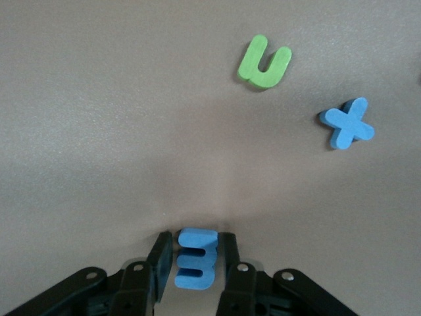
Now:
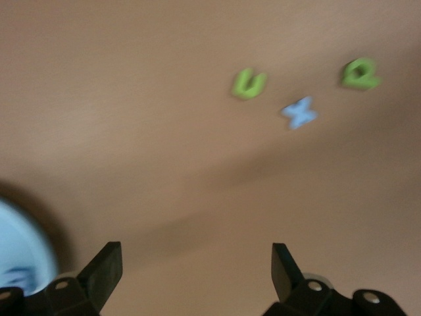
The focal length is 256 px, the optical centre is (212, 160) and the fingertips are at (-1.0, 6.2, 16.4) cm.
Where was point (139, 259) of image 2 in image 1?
out of view
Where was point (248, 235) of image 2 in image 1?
out of view
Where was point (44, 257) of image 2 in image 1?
out of view
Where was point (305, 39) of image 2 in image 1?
out of view
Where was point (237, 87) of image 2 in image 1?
[244, 66]
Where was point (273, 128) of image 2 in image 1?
[307, 142]
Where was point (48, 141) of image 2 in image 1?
out of view
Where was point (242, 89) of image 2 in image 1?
[253, 69]
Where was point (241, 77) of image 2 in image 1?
[253, 48]
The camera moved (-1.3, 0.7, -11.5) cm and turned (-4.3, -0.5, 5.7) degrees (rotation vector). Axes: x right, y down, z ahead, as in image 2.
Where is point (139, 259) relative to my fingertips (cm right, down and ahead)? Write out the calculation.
In image 1: out of view, so can't triangulate
Estimated depth ~ 29.3 cm
Right of the camera = (x - centre x) * depth / focal length = (139 - 212) * 29.3 / 256 = -8.4 cm
Down from the camera = (y - centre y) * depth / focal length = (259 - 160) * 29.3 / 256 = 11.3 cm
Offset = (right, down, depth) - fingertips = (-8.4, 11.3, 29.3) - (-1.0, 6.2, 16.4) = (-7.4, 5.1, 12.9) cm
Is that point where the fingertips would close? no
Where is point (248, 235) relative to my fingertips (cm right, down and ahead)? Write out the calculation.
In image 1: out of view, so can't triangulate
Estimated depth ~ 28.7 cm
Right of the camera = (x - centre x) * depth / focal length = (248 - 212) * 28.7 / 256 = 4.0 cm
Down from the camera = (y - centre y) * depth / focal length = (235 - 160) * 28.7 / 256 = 8.4 cm
Offset = (right, down, depth) - fingertips = (4.0, 8.4, 28.7) - (-1.0, 6.2, 16.4) = (5.0, 2.2, 12.3) cm
Is that point where the fingertips would close? no
